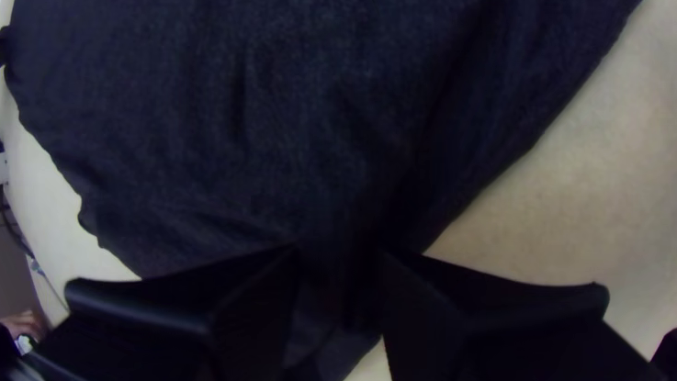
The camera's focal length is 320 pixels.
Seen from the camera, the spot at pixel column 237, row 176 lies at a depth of 119mm.
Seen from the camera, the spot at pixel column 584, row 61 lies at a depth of 71mm.
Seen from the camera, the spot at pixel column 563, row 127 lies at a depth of 84mm.
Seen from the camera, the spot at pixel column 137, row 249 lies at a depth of 147mm.
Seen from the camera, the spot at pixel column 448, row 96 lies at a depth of 93mm.
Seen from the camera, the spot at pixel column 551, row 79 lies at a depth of 77mm.
